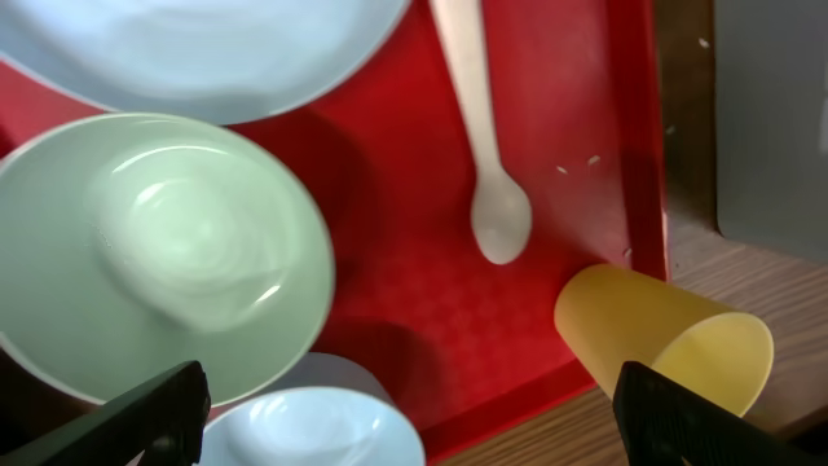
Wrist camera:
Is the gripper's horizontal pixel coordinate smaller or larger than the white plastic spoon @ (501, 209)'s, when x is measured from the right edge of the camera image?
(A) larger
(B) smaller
A

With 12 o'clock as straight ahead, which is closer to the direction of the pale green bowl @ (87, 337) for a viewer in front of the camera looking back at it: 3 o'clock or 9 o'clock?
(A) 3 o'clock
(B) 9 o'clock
A

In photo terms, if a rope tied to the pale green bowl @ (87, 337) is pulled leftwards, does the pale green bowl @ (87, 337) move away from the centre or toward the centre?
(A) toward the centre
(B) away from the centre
B

